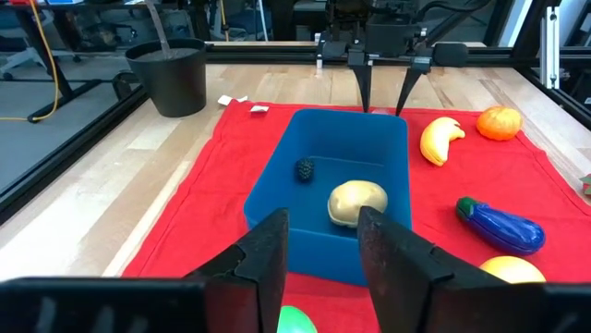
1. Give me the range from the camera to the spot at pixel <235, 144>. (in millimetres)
Somewhere near 417 mm.
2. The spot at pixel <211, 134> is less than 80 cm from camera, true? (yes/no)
yes
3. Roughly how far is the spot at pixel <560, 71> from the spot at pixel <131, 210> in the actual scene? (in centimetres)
80.5 cm
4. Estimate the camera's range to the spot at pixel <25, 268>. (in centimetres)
Close to 26.8 cm.
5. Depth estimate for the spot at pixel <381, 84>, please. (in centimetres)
Close to 56.6 cm.
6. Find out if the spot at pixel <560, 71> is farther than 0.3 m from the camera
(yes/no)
yes
